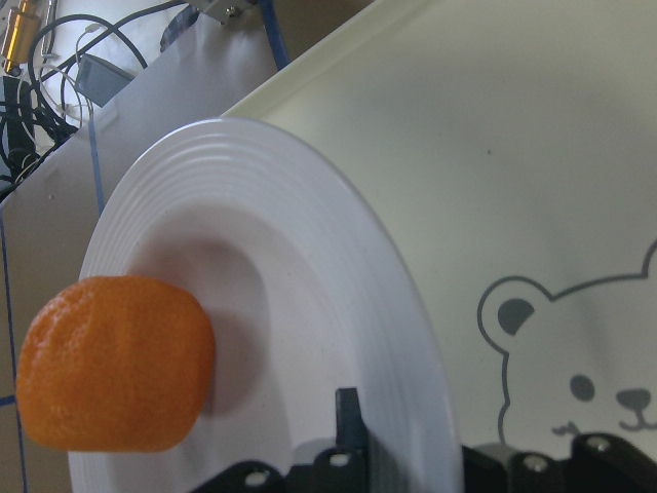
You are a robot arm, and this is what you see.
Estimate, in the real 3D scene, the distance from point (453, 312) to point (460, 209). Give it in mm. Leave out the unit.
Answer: 50
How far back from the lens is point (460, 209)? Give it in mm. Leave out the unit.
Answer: 229
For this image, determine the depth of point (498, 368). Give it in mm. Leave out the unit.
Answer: 216
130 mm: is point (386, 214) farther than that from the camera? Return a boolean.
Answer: True
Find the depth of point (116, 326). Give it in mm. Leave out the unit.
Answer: 187
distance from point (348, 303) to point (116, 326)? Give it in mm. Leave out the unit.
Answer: 104
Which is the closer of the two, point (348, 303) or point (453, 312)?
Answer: point (348, 303)
